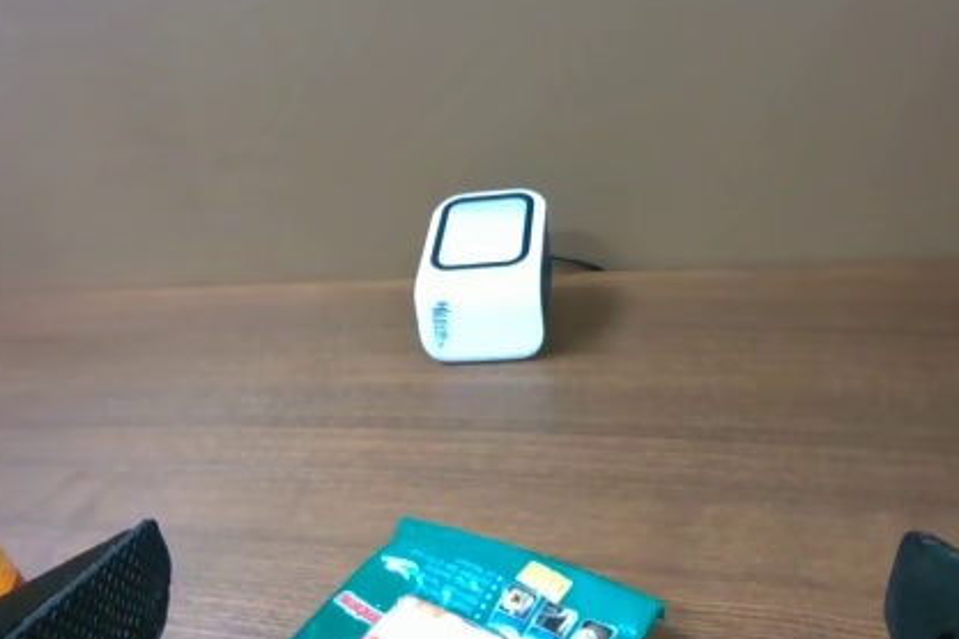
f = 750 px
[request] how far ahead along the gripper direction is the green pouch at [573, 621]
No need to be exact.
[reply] 14 cm.
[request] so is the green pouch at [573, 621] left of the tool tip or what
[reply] No.
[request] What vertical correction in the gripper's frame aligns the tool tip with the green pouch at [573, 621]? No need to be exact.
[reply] 17 cm down.
